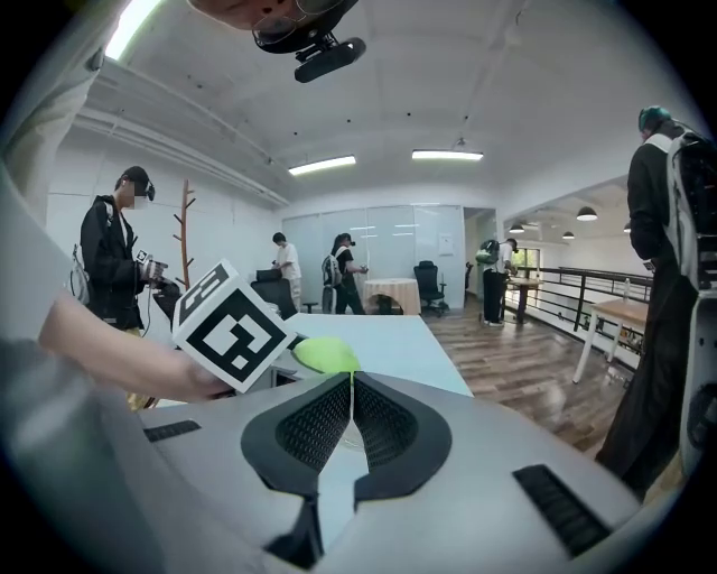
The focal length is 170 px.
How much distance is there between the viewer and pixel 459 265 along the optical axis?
10.421 feet

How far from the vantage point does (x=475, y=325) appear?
7.782 ft

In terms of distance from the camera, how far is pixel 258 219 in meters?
3.131

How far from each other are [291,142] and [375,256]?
2721 millimetres

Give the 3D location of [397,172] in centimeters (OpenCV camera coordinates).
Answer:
(81.6, -237.8, 306.8)

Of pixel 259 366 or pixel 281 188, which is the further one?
pixel 281 188

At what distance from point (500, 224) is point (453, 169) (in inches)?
60.59

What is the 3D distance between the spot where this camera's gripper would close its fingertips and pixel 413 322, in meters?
0.845

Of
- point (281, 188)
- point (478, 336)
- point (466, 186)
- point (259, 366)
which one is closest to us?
point (259, 366)

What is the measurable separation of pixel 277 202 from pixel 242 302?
407.7cm

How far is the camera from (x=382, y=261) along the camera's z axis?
3430 millimetres

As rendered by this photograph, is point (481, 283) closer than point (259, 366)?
No

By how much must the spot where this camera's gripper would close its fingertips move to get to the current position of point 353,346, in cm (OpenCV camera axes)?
(-0.9, 18.0, 53.0)

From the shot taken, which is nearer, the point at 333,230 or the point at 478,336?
the point at 478,336

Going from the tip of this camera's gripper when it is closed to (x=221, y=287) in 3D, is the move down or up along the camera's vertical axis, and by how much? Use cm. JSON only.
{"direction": "up", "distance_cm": 5.3}

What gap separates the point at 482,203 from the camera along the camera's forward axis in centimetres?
288.4

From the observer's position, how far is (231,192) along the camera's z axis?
7.991 feet

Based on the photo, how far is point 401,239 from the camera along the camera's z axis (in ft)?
10.849

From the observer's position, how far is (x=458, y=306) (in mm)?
3276

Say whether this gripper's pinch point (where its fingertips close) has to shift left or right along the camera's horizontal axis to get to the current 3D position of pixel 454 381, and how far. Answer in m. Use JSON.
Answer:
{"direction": "right", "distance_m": 0.269}

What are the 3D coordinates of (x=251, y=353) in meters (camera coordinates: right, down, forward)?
(-0.085, 0.054, 0.118)

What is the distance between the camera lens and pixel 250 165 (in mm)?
2503

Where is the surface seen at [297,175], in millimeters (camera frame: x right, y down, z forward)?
(-1378, -2558, 3357)

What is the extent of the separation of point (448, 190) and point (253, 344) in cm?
401.3

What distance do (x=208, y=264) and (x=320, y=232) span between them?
7.325ft

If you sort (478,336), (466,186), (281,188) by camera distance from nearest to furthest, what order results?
(478,336), (466,186), (281,188)

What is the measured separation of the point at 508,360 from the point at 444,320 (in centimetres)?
134.5
